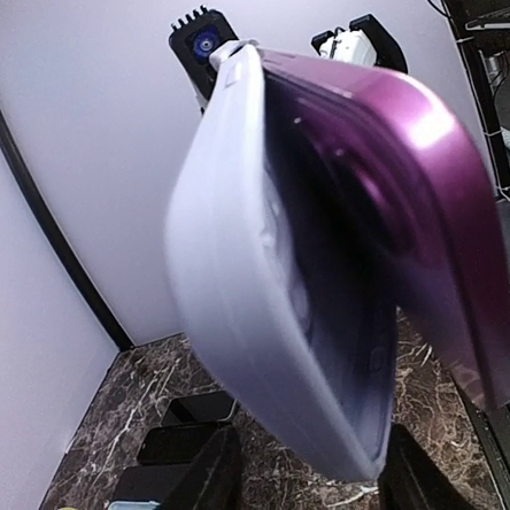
Q1. For the fingertips to meet the pink phone, what sideways, vertical and forward/back shift is required (cm)?
A1. 1 centimeter to the right / 8 centimeters up / 2 centimeters back

